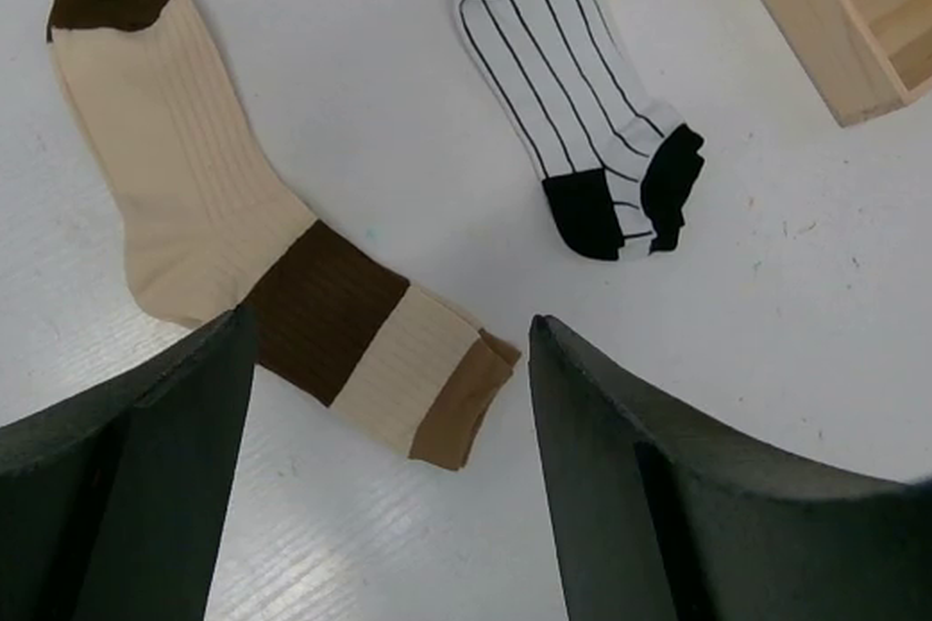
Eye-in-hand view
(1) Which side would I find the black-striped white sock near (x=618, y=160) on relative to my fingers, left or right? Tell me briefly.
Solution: Pretty sure it's right.
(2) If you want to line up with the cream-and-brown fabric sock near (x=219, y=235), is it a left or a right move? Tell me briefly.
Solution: Going by the photo, left.
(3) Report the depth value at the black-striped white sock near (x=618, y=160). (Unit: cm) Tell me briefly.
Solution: 40.0 cm.
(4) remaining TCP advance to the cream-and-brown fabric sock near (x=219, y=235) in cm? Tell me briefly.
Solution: 14.9 cm ahead.
